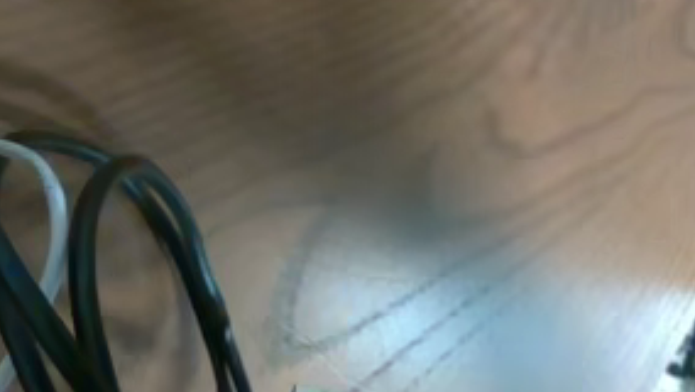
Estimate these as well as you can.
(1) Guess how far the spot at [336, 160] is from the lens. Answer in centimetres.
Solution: ~29 cm
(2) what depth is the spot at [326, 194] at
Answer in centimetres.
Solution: ~29 cm
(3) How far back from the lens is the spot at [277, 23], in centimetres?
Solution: ~27 cm
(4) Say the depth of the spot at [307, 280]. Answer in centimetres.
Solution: ~28 cm
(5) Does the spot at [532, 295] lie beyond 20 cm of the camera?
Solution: yes
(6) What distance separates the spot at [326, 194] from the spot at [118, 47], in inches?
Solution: ~4 in
